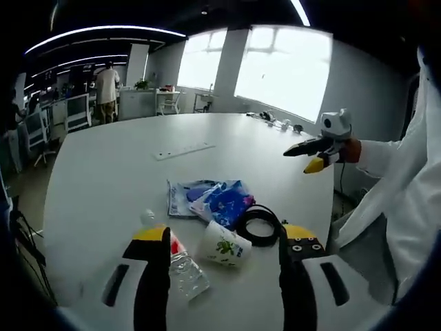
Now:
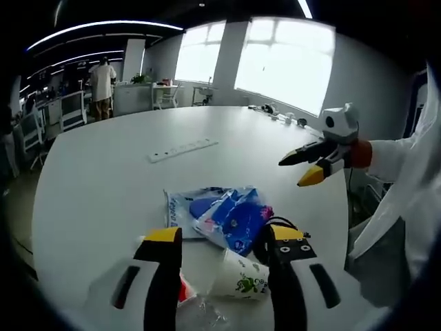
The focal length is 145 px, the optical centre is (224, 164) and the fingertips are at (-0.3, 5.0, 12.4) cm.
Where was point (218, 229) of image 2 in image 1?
[207, 209]
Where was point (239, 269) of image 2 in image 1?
[219, 234]
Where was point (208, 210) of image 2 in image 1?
[201, 196]
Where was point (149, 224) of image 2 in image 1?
[153, 205]
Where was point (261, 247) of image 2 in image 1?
[243, 227]
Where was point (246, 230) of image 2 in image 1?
[230, 211]
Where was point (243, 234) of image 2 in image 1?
[228, 214]
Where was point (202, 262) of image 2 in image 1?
[193, 233]
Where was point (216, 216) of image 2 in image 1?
[207, 200]
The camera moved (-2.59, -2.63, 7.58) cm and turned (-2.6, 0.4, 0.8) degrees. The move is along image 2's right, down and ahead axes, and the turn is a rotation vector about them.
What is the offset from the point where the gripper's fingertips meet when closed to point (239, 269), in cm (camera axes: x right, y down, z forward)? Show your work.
Same point in image 1: (219, 234)
Lens distortion: too large to triangulate
Depth by eye: about 14.2 cm
Right of the camera: about 1.8 cm
Down from the camera: about 12.8 cm
Offset = (right, down, depth) - fingertips = (1.8, 12.8, 14.2) - (-0.3, 5.0, 12.4) = (2.1, 7.8, 1.8) cm
Between the fingers? no
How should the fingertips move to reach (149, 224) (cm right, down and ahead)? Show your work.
Same point in image 1: (153, 205)
Lens distortion: too large to triangulate
Depth by eye: about 22.7 cm
Right of the camera: about -14.1 cm
Down from the camera: about 11.1 cm
Offset = (right, down, depth) - fingertips = (-14.1, 11.1, 22.7) - (-0.3, 5.0, 12.4) = (-13.8, 6.1, 10.3) cm
Between the fingers? no
